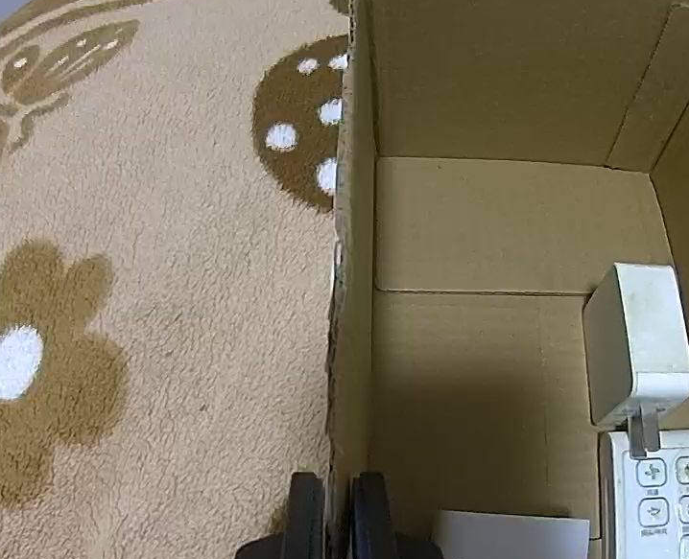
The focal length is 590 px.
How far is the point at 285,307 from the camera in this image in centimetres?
23.5

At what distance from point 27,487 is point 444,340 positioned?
0.177 metres

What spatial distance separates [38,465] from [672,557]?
243 mm

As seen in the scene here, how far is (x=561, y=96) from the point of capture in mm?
222

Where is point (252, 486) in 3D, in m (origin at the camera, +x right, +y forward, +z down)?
(-0.033, 0.200, 0.073)

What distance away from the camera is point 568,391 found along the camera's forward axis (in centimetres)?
20.8

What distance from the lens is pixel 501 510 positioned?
188 millimetres

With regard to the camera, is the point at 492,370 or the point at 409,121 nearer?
the point at 492,370

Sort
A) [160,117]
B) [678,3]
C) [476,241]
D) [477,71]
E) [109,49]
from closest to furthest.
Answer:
[678,3] < [477,71] < [476,241] < [160,117] < [109,49]

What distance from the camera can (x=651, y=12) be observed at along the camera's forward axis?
17.7 cm

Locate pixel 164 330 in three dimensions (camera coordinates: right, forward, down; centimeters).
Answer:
(-7.3, 23.4, 2.0)

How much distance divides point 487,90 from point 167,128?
0.538ft

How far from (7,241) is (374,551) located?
0.858 ft

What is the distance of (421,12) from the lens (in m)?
0.193

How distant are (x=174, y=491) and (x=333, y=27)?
26.2cm

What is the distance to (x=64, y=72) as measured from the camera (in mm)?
342

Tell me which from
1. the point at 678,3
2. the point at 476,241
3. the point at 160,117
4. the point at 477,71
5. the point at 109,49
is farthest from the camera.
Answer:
the point at 109,49

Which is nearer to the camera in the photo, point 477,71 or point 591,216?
point 477,71

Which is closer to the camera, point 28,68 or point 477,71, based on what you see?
point 477,71

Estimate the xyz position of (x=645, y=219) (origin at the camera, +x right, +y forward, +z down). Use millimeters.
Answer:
(136, 243, -30)

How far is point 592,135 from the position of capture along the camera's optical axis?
0.239 meters

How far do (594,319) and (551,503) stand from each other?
70 millimetres

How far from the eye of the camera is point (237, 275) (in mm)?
245
